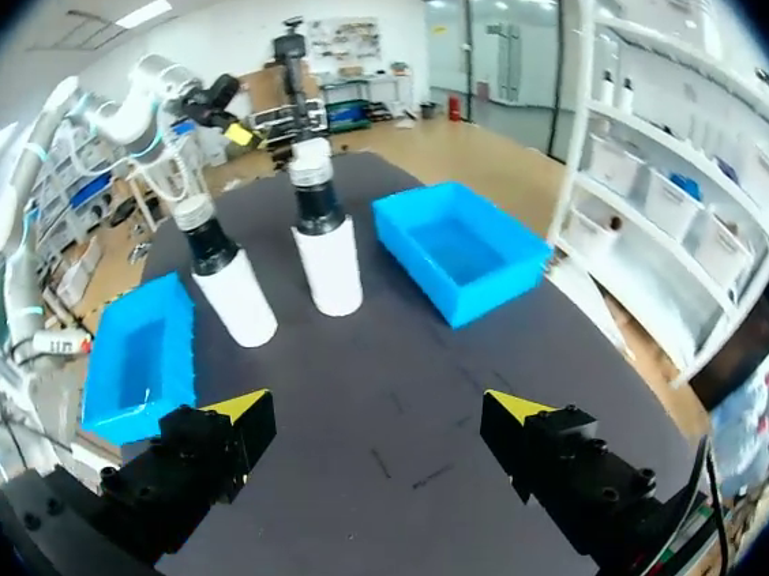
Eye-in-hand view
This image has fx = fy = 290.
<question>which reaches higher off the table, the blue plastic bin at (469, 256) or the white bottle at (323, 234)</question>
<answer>white bottle</answer>
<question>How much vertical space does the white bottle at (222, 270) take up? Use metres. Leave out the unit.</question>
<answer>0.198</answer>
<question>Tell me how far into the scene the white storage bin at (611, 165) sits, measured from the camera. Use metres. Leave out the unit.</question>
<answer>0.971</answer>
